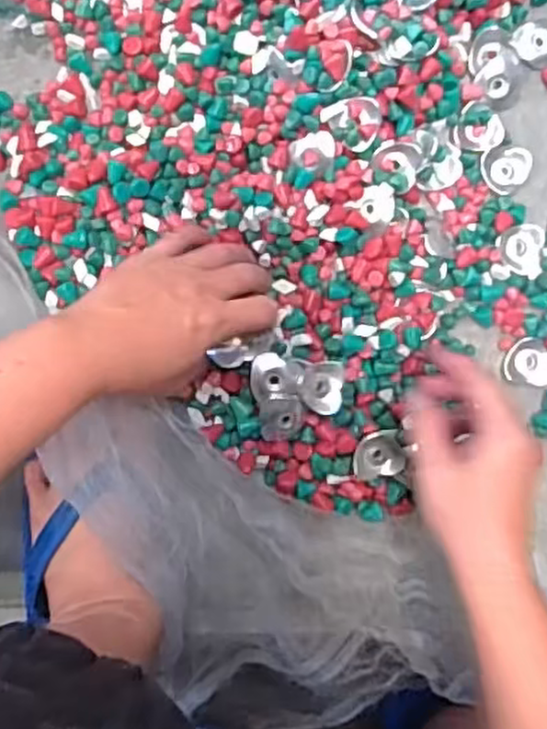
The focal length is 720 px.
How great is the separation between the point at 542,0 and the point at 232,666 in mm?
537

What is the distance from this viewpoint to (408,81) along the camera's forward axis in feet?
1.62

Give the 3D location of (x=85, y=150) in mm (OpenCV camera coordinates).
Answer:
(-133, -153, 494)

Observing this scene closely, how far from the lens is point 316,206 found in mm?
502

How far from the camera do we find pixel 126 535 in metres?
0.47

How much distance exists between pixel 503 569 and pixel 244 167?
309 millimetres

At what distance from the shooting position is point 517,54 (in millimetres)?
510

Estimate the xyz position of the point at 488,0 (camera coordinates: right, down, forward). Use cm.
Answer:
(15.6, -26.5, 50.1)

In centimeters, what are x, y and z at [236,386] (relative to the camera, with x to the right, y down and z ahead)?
(-2.6, 1.3, 50.7)

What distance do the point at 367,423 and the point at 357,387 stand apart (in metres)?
0.03

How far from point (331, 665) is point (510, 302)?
0.28 meters

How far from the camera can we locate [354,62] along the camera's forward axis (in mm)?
488

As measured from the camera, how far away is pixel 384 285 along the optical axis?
52.0cm

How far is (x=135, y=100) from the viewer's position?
1.630ft

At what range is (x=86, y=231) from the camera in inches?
18.97

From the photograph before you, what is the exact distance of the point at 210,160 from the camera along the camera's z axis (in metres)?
0.50

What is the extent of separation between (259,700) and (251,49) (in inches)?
21.90

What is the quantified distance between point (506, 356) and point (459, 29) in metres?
0.24
